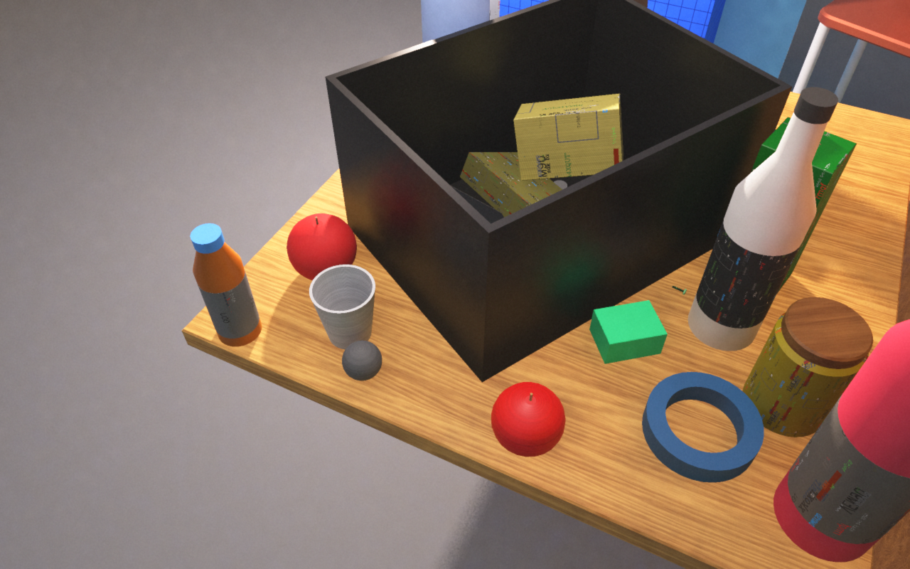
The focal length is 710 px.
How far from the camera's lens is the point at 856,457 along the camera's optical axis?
21.28 inches

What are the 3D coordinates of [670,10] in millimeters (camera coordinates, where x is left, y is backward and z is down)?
(-545, -1800, -693)

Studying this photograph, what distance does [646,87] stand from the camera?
0.924 meters

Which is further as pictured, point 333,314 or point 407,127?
point 407,127

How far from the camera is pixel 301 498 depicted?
1409mm

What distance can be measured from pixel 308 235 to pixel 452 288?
0.199m

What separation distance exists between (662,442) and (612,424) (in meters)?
0.058

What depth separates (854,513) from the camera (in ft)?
1.884

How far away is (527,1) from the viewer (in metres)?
1.961

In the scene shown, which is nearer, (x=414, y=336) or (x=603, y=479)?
(x=603, y=479)

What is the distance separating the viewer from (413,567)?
1316 mm

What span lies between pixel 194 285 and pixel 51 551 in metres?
0.685

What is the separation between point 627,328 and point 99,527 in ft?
3.731

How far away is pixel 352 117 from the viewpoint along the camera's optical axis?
757mm

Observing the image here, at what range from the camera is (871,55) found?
2546 millimetres

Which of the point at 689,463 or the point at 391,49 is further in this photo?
the point at 391,49

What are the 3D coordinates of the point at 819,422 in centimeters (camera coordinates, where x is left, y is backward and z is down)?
(-35.7, -69.8, 13.5)
